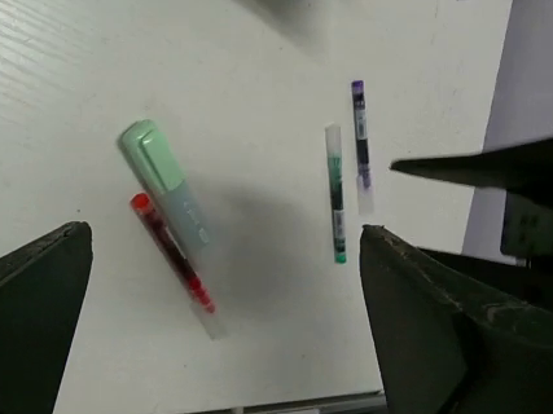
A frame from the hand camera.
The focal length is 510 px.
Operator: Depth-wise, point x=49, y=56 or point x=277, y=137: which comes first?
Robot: Point x=49, y=56 is the nearer one.
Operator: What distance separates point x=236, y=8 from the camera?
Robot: About 14.1 in from the camera.
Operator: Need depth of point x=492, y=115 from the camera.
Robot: Approximately 34.9 in.
